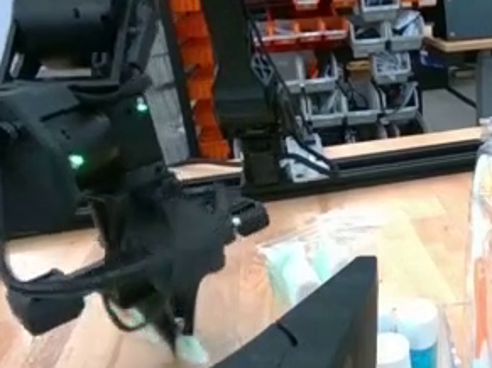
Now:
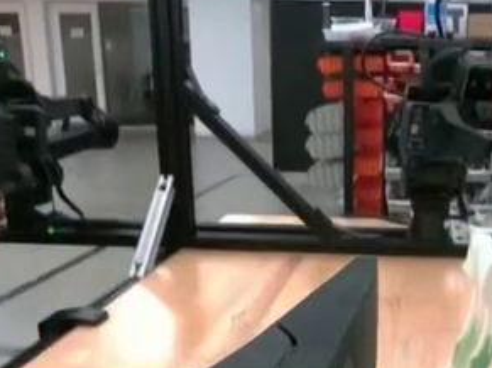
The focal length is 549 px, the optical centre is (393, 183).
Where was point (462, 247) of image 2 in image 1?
[304, 185]
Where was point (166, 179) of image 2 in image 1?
out of view
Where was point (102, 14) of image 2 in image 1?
out of view
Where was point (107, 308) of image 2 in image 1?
out of view
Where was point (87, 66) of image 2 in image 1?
out of view
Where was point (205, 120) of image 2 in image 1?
out of view
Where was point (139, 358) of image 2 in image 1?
out of view
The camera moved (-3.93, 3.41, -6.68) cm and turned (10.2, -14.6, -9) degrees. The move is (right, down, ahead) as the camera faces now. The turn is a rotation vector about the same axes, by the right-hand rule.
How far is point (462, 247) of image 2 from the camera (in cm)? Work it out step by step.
In image 1: (304, 185)
Lens distortion: small
Corrected for the turn = (304, 185) rotated by (-10.2, 14.6, 9) degrees = (437, 280)
Disparity in y = 280 − 247 = 33 px
Pixels from centre = 280 − 183 = 97 px
Depth = (focal length × move down − pixels from centre × move ahead) ÷ disparity = (549 × 3.41 − 97 × (-6.68)) ÷ 33 = (1872.09 − (-647.96)) ÷ 33 = 2520.05 ÷ 33 = 76.4 cm
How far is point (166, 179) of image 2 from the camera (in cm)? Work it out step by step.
In image 1: out of view, so can't triangulate
Depth ≈ 75.8 cm
